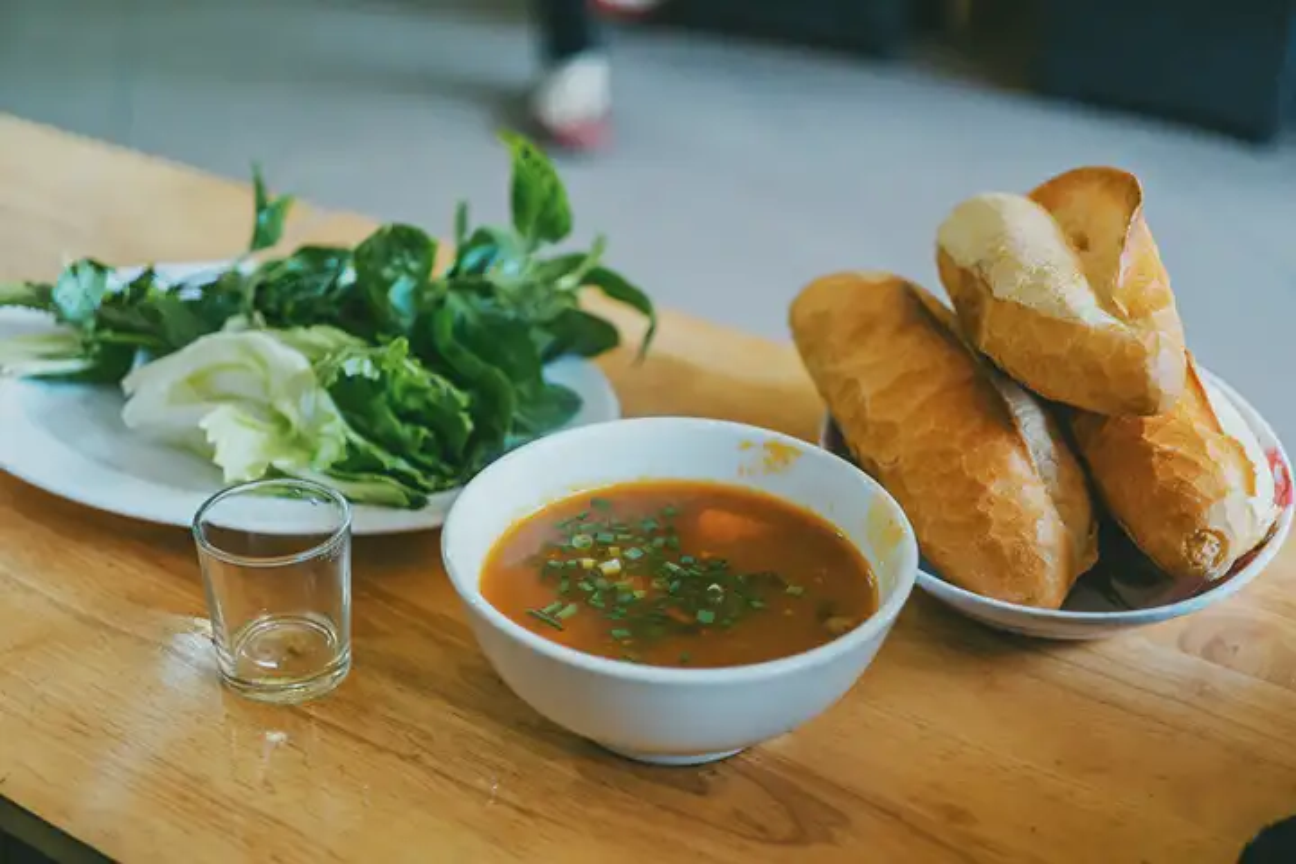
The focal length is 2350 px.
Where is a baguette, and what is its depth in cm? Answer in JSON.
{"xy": [949, 440], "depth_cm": 87.7}
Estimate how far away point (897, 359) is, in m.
0.920
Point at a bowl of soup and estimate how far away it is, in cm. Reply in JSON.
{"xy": [679, 580], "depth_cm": 83.8}
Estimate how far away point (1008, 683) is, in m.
0.860
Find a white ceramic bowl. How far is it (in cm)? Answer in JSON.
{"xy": [675, 692], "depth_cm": 74.9}
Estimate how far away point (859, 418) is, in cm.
91.8
